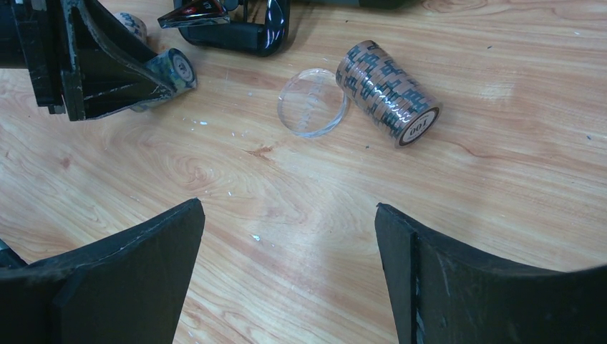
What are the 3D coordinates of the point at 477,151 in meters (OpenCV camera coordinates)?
(0.116, -0.012, 0.200)

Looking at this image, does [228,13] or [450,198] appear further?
[228,13]

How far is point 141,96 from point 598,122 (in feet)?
1.094

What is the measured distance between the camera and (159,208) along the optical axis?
0.943ft

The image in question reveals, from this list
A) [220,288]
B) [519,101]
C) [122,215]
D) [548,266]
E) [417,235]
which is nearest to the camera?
[417,235]

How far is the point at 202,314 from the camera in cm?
24.2

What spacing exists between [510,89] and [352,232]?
5.62 inches

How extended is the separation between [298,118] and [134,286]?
0.606 ft

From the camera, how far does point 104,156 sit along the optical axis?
33.6 cm

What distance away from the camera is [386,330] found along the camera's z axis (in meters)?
0.193

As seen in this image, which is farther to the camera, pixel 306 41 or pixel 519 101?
pixel 306 41

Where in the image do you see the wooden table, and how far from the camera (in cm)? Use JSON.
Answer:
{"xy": [501, 144], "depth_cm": 19.6}

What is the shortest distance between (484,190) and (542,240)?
0.040 metres

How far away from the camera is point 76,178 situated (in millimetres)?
344

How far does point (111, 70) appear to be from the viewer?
0.238 m

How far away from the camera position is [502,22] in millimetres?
215

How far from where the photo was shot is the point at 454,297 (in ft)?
0.230

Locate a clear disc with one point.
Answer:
(312, 102)

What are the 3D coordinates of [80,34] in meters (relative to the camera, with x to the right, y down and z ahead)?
(-0.148, -0.091, 0.204)
